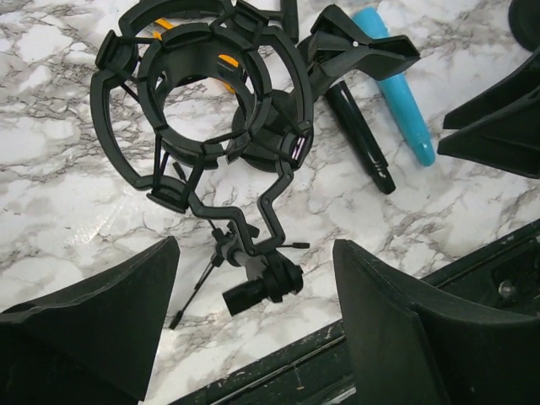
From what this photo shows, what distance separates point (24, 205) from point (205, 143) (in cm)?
35.4

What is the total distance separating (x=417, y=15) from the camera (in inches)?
20.08

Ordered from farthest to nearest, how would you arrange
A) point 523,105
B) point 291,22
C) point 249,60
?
point 291,22
point 523,105
point 249,60

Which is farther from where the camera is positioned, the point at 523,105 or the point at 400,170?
the point at 400,170

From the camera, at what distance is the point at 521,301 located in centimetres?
51.7

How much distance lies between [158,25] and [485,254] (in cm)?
57.3

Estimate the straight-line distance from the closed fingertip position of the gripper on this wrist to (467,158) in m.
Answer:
0.24

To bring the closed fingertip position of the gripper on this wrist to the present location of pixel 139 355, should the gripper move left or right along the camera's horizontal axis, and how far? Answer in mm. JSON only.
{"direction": "left", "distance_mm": 31}

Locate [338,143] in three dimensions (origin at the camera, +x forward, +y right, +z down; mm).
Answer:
(465, 94, -88)

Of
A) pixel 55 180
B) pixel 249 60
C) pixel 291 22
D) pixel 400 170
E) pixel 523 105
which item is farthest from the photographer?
pixel 400 170

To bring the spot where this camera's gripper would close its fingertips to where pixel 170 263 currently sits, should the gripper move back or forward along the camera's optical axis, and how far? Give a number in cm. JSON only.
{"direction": "back", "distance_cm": 2.3}

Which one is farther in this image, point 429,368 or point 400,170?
point 400,170

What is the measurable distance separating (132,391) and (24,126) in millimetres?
404

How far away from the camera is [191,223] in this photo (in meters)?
0.41

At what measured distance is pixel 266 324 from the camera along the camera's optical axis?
0.43 meters

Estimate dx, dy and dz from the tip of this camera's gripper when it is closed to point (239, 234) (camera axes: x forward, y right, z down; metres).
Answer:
(-0.006, -0.008, -0.006)

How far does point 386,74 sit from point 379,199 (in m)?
0.25

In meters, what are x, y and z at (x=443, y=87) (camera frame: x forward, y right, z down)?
(0.514, 0.268, -0.187)

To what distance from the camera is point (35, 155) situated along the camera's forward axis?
1.233 feet

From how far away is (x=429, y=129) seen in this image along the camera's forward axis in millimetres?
503

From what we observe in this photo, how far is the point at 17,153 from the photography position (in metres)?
0.37

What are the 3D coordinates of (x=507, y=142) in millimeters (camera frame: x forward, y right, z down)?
(269, 194, -53)

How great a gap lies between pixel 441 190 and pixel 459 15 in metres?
0.29

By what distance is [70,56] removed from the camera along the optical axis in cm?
39.0

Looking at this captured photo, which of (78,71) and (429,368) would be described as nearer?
(429,368)

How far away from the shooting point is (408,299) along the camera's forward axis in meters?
0.08

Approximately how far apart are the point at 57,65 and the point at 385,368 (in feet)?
1.53
